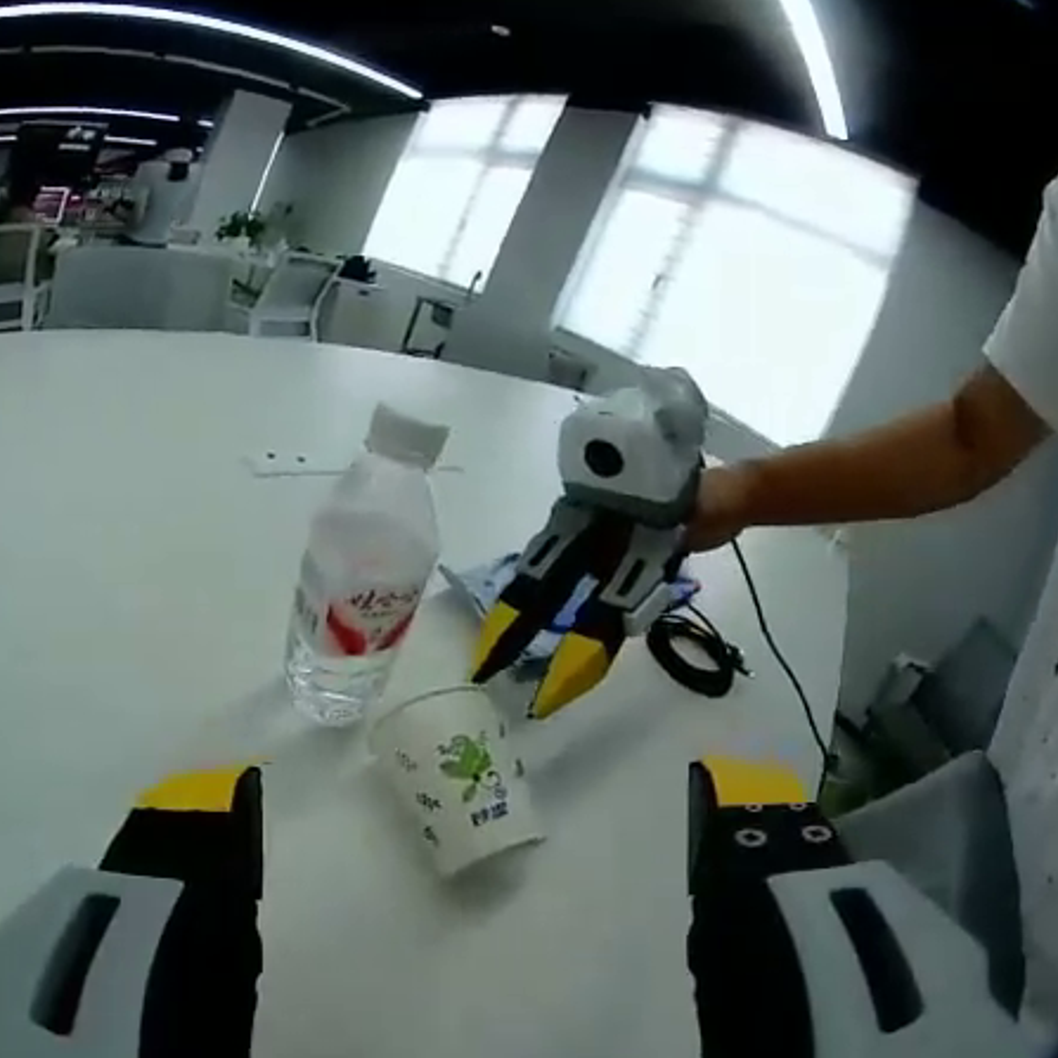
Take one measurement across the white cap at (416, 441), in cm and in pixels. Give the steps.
Actual span ≈ 3.1 cm
Edges: (371, 425), (442, 451)
Span in the image = √((442 − 371)² + (451 − 425)²) = 76 px
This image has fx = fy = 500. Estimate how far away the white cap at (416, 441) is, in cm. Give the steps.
Distance = focal length × actual span ÷ span in the image = 500 × 3.1 ÷ 76 = 20.4 cm
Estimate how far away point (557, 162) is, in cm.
257.9
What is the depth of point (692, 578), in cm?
64.8
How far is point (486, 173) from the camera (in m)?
3.026
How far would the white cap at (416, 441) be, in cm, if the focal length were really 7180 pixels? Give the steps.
Distance = focal length × actual span ÷ span in the image = 7180 × 3.1 ÷ 76 = 292.9 cm
